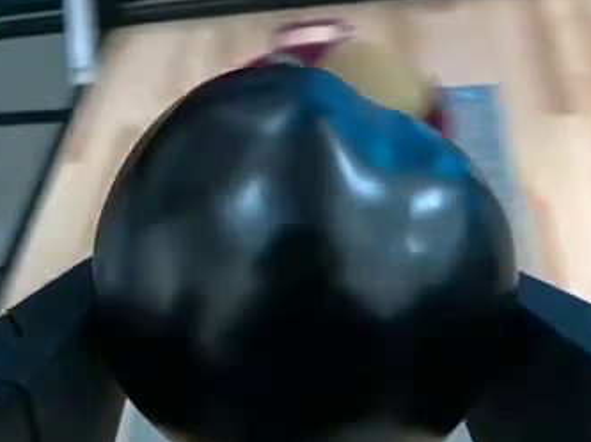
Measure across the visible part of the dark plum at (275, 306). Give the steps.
Actual span: about 5.3 cm
Edge pixels: (166, 433), (430, 129)
Span in pixels = sqrt((430 - 166)^2 + (433 - 129)^2) = 403 px
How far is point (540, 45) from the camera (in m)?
0.604
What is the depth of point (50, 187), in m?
0.639
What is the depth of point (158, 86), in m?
0.705
